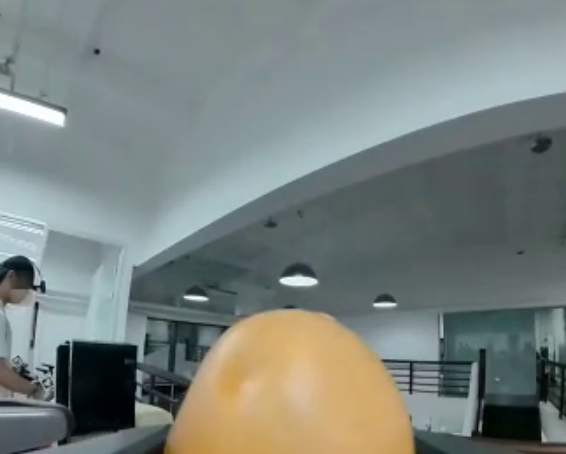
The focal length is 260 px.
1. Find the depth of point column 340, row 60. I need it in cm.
I'd say 159.4 cm.
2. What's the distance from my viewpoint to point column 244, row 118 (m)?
About 2.201 m from the camera.
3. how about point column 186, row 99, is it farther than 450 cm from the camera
No.
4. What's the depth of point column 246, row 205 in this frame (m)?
Close to 1.738 m.
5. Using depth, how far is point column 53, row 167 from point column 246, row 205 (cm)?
I get 273.4 cm.
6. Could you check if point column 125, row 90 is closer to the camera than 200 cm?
No.
